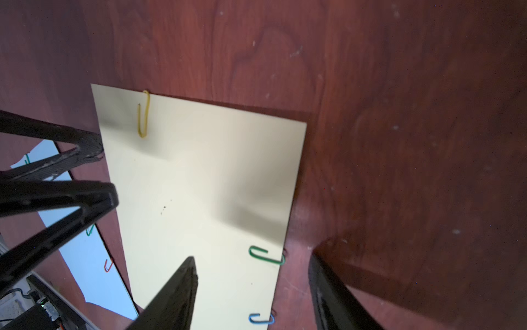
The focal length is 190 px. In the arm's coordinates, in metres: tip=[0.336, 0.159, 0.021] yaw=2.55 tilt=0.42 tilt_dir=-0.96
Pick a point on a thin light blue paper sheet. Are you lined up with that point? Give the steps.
Thin light blue paper sheet: at (85, 253)
Where the gripper would land: (263, 250)
Error right in the picture ≈ -0.225 m
Error up in the picture ≈ -0.088 m
Picture right, in the arm's axes = (cos(yaw), sin(yaw)) = (cos(2.55), sin(2.55)) = (-0.830, 0.558)
Picture up, in the arm's axes = (-sin(yaw), cos(yaw)) = (-0.558, -0.830)
Move = error right × picture right + error up × picture up = -0.225 × (-0.830, 0.558) + (-0.088) × (-0.558, -0.830) = (0.236, -0.053) m
Target = tip + move = (0.336, 0.159) + (0.236, -0.053) = (0.572, 0.106) m
Distance to move = √(0.236² + (-0.053)²) = 0.242 m
Lined up (within 0.02 m)? 0.242 ≥ 0.02, so no
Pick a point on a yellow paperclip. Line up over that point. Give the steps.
Yellow paperclip: at (143, 135)
Where the gripper would land: (263, 250)
Error right in the picture ≈ -0.084 m
Error up in the picture ≈ 0.055 m
Picture right, in the arm's axes = (cos(yaw), sin(yaw)) = (cos(2.55), sin(2.55)) = (-0.830, 0.558)
Picture up, in the arm's axes = (-sin(yaw), cos(yaw)) = (-0.558, -0.830)
Move = error right × picture right + error up × picture up = -0.084 × (-0.830, 0.558) + 0.055 × (-0.558, -0.830) = (0.039, -0.093) m
Target = tip + move = (0.336, 0.159) + (0.039, -0.093) = (0.375, 0.066) m
Distance to move = √(0.039² + (-0.093)²) = 0.101 m
Lined up before moving (within 0.02 m)? 0.101 ≥ 0.02, so no
